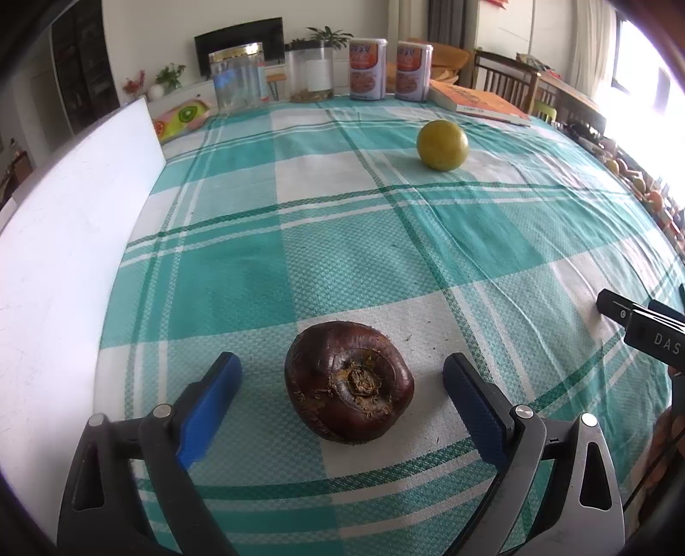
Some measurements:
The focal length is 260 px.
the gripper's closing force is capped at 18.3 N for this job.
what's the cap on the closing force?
the closing force is capped at 18.3 N.
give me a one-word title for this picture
tabletop
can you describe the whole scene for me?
a gripper with blue-padded fingers is reaching over a table covered in a teal and white checked cloth, with a round dark brown object between its fingers. a yellow-green round object sits further back, and jars and cans stand near the far edge. behind that is a bright room with a dark screen, some plants and wooden furniture.
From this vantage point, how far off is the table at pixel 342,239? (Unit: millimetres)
160 mm.
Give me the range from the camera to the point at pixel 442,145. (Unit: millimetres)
192 mm.
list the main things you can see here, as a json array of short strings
["dark brown round object", "yellow-green ball-shaped object", "checked tablecloth", "clear jars", "two cans", "orange book or box", "green plants", "dark screen", "wooden chair", "gripper fingers"]
